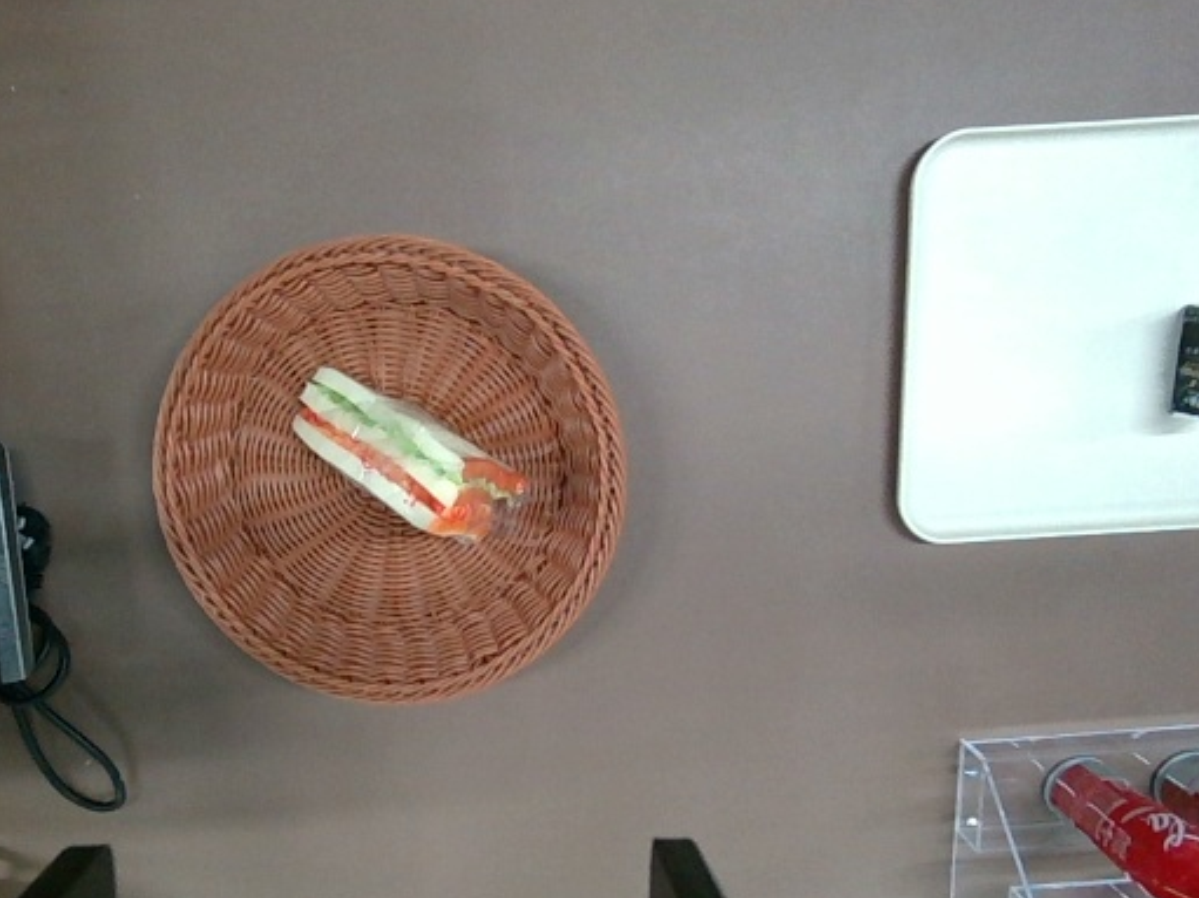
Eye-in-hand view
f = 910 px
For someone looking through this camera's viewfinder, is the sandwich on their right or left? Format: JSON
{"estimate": "left"}
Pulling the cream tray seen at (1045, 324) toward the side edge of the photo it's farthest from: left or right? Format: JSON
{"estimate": "left"}
